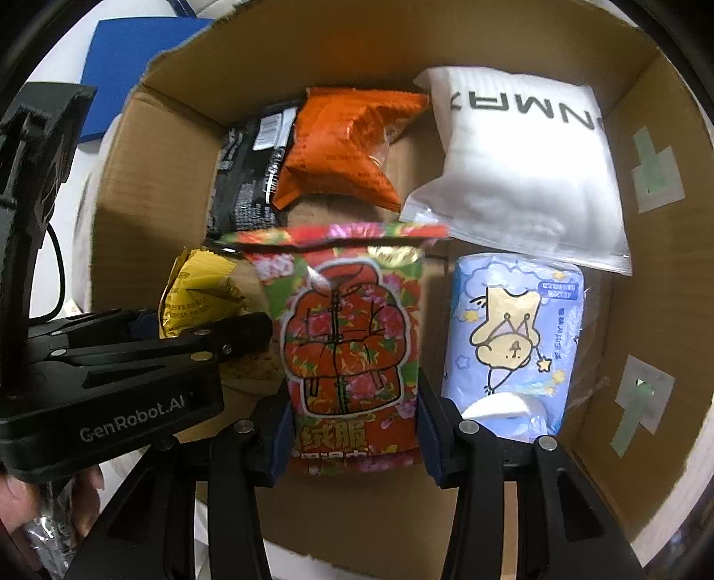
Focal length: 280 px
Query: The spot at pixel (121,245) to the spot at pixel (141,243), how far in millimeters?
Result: 17 mm
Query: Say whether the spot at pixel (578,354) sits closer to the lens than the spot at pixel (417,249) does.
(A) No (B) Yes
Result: (A)
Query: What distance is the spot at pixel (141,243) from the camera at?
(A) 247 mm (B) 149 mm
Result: (B)
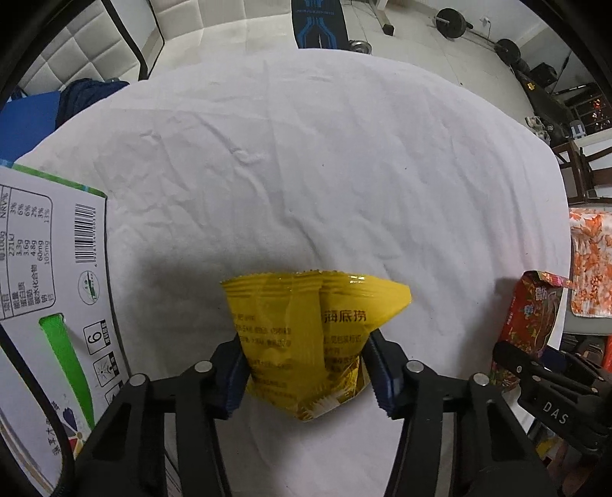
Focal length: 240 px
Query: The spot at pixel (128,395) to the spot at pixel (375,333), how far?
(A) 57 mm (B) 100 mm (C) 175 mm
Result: (B)
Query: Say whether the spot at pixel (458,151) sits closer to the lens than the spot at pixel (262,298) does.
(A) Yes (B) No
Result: (B)
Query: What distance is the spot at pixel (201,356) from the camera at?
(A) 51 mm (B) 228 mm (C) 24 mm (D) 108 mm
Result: (D)
